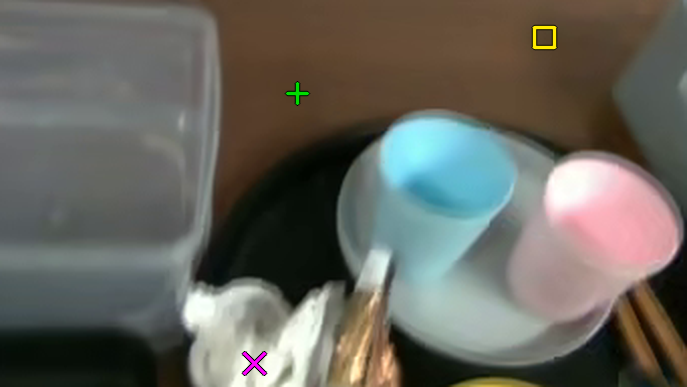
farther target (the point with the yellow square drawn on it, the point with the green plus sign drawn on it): point with the yellow square drawn on it
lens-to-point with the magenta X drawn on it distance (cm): 32.8
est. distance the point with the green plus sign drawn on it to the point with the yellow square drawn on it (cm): 25.8
